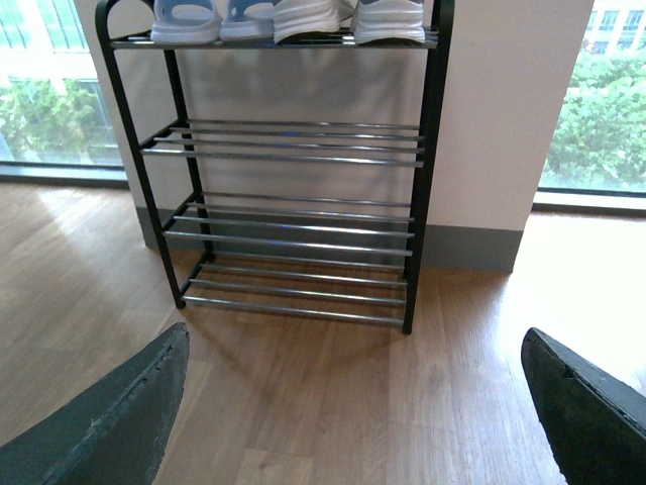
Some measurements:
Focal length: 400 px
If I'm looking through this camera, how far away is point (170, 381), in m?
Answer: 0.086 metres
Point to any grey sneakers, then give the depth in m. Not visible? Then just say "none".
Answer: (388, 20), 0.491 metres
What depth would a depth sensor at the camera report for point (213, 17), in m?
Answer: 0.558 metres
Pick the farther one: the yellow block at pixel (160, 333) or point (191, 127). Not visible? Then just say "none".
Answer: none
